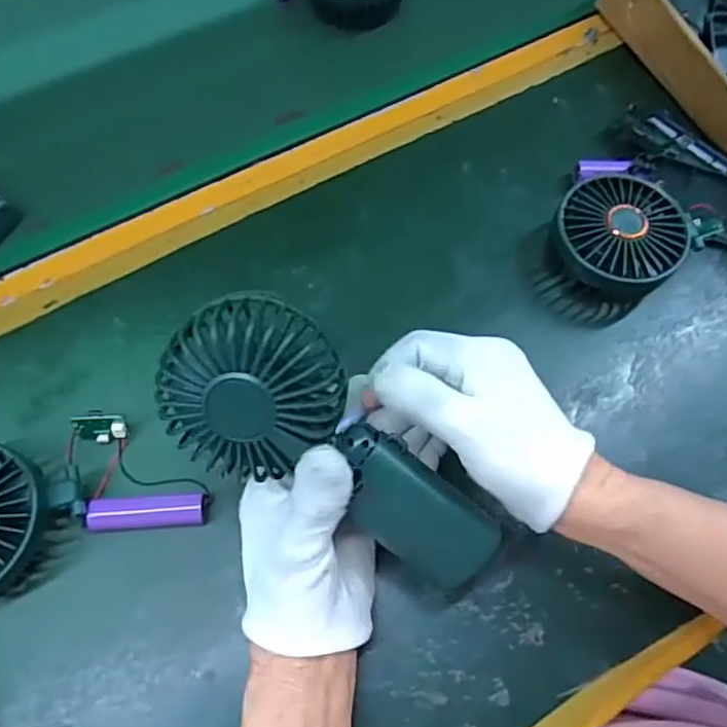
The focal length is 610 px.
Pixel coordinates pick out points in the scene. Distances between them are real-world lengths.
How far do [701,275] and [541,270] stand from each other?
117 millimetres

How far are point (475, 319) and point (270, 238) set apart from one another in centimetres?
15.9

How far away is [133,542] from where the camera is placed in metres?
0.356

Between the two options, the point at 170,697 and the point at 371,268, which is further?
the point at 371,268

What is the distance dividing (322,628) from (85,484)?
18.1 cm

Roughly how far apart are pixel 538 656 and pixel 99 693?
24.3cm

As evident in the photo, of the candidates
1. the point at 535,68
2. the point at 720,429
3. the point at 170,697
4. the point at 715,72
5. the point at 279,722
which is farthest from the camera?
the point at 535,68

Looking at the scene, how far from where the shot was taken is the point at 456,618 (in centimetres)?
35.2

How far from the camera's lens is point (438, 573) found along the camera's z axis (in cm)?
30.2

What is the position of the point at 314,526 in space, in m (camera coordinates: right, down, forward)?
(-0.022, 0.074, 0.278)

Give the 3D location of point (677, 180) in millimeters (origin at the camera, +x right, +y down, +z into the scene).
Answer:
(230, -134, 446)

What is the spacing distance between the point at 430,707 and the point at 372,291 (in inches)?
10.28

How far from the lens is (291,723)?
28.2cm

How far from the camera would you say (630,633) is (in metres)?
0.350

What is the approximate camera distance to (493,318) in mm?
432

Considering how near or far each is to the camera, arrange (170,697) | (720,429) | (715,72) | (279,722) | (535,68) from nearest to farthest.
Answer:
1. (279,722)
2. (170,697)
3. (720,429)
4. (715,72)
5. (535,68)

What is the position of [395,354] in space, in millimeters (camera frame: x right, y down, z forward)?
(16, -5, 307)

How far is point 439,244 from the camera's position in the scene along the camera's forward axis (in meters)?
0.453

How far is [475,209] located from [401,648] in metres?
0.310

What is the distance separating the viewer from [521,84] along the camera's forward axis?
508mm

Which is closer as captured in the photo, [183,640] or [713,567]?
[713,567]

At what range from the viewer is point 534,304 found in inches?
17.32

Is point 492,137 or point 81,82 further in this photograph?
point 81,82
